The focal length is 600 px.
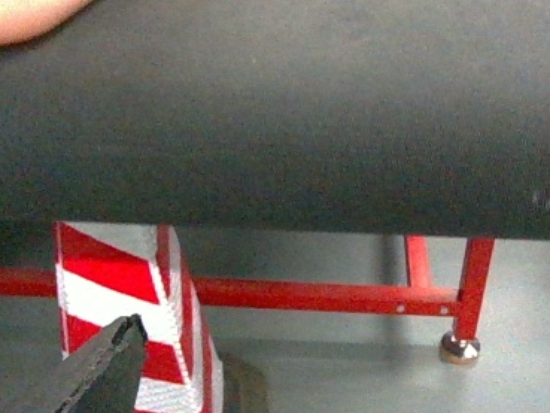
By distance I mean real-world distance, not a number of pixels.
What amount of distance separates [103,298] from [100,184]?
0.508 metres

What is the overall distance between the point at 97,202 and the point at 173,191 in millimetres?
43

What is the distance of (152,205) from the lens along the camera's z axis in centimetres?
31.7

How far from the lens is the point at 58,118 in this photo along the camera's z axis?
0.309 metres

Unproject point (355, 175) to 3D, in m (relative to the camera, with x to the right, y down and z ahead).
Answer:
(0.039, -0.015, 0.292)

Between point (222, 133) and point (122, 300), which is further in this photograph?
point (122, 300)

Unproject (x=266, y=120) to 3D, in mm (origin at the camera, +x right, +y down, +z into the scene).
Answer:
(-5, -43, 299)

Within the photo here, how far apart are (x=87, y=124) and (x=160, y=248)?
48.8 cm

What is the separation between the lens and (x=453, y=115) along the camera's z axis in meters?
0.290

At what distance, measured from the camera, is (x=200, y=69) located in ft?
1.068

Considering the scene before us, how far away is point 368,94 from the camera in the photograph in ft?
0.996

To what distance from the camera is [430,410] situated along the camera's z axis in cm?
109.6

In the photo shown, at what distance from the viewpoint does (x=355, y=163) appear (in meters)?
0.291

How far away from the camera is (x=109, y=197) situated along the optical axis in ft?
1.043

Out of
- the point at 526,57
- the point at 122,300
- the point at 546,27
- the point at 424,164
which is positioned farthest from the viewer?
the point at 122,300

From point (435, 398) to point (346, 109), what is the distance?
3.147 ft

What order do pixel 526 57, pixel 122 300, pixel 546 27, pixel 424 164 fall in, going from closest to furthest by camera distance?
pixel 424 164
pixel 526 57
pixel 546 27
pixel 122 300

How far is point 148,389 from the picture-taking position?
843 millimetres

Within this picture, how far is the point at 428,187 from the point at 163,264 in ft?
1.832

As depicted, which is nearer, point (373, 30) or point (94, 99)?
point (94, 99)

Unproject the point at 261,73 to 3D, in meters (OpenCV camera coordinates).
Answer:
(-0.007, -0.071, 0.322)

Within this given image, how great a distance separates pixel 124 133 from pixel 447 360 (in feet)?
3.446
